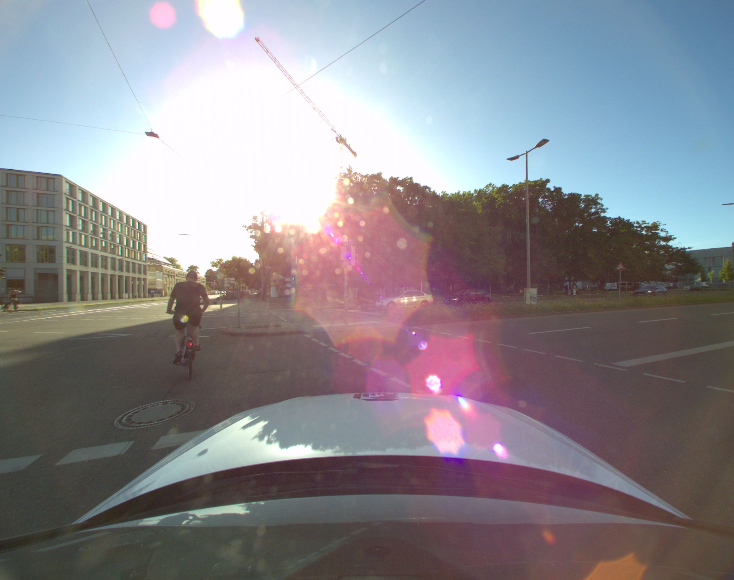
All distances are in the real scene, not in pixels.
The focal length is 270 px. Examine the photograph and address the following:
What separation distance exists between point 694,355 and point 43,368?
525 inches

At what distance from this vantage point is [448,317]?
11.5 m

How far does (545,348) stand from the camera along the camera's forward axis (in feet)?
22.0

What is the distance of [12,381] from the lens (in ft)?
14.6

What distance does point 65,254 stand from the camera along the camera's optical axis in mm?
50627

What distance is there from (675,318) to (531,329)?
7.80 meters

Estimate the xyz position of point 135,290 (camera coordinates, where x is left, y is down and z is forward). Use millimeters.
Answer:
(67527, 514, 78286)

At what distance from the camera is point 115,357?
6.16 m

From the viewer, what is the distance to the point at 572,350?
256 inches

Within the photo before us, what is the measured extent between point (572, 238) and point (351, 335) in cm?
4494

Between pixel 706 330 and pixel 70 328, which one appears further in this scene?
pixel 70 328

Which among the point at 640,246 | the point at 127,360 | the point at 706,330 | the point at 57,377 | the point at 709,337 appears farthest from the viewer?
the point at 640,246

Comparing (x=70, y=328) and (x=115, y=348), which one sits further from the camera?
(x=70, y=328)

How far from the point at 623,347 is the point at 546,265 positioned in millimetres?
36609

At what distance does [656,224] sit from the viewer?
5839 cm

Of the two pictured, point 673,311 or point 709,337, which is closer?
point 709,337

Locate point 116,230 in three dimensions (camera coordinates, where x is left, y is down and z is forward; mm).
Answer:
(64626, -14348, 69501)

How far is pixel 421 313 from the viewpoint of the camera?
11.4 metres

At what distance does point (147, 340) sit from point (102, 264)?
255 feet

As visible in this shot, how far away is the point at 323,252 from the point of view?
92.2 feet

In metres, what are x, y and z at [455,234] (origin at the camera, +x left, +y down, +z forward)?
(-10.50, -6.66, 34.52)

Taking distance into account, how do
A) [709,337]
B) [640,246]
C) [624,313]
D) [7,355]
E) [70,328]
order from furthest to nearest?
[640,246]
[624,313]
[70,328]
[709,337]
[7,355]

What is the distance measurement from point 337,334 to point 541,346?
5724 millimetres
